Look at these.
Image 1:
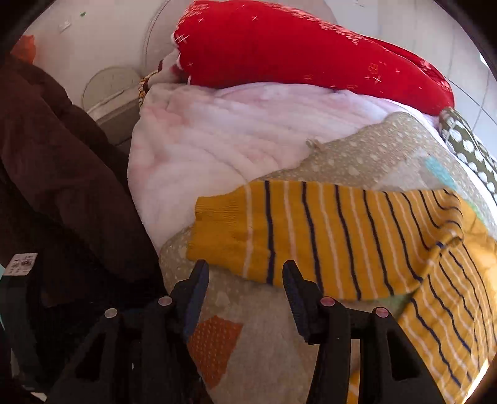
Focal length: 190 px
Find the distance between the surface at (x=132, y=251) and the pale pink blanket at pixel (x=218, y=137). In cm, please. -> 20.7
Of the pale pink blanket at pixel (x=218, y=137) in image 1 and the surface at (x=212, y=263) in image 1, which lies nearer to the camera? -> surface at (x=212, y=263) in image 1
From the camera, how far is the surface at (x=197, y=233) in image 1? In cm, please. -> 17.9
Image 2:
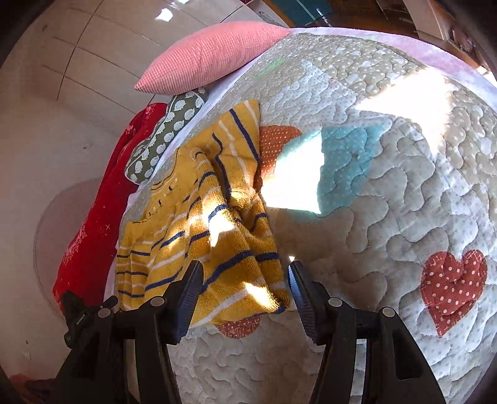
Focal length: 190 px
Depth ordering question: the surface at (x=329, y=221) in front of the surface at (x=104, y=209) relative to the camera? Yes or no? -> yes
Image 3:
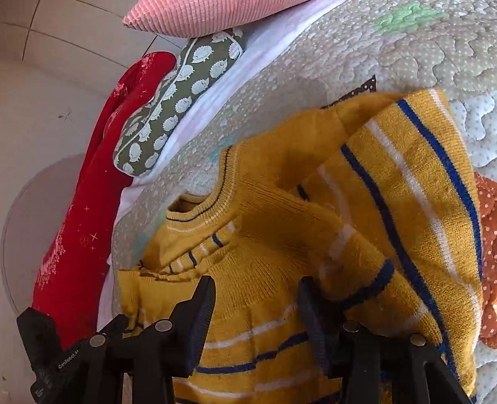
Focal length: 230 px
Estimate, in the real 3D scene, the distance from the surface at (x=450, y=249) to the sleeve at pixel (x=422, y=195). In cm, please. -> 2.7
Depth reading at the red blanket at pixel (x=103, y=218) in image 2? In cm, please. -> 66.1
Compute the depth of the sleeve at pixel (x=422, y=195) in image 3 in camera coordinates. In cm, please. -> 8.1
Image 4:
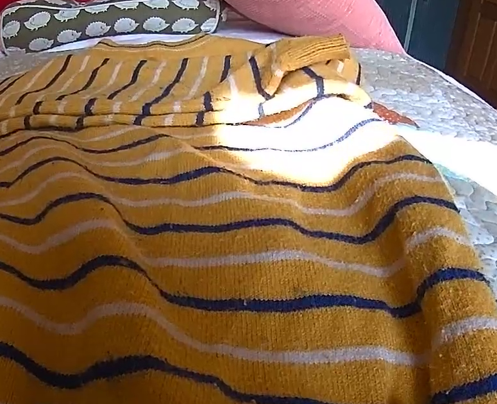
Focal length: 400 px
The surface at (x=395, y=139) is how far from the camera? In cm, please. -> 20.9
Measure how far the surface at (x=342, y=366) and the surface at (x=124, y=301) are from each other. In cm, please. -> 7.0
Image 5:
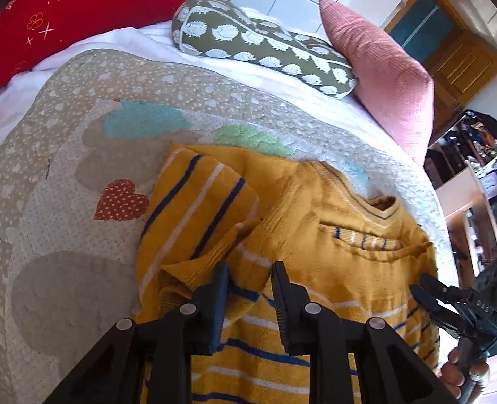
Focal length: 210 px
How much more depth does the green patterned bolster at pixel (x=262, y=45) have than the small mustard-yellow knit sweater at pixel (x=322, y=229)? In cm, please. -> 12.6
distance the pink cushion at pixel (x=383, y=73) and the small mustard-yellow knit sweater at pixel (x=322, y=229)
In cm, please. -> 33.3
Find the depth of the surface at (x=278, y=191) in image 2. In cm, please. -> 15.9
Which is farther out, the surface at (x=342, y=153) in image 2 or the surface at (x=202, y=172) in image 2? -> surface at (x=202, y=172) in image 2
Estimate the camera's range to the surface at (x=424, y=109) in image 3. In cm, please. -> 8.6
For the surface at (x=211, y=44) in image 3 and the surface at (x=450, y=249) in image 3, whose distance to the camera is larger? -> surface at (x=211, y=44) in image 3
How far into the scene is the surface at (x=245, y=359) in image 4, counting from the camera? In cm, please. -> 11.1
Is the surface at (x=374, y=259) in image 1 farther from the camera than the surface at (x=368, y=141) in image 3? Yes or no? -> yes
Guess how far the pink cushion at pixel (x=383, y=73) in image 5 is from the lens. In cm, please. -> 27.7
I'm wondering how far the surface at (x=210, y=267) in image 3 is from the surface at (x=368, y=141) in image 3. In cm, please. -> 13.8
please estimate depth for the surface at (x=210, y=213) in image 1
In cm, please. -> 18.4
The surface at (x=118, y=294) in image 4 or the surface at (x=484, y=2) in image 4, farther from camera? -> surface at (x=484, y=2) in image 4
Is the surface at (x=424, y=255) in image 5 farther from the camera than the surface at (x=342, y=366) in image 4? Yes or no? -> yes
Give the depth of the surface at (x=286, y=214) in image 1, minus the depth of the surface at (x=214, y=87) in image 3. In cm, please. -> -22.0
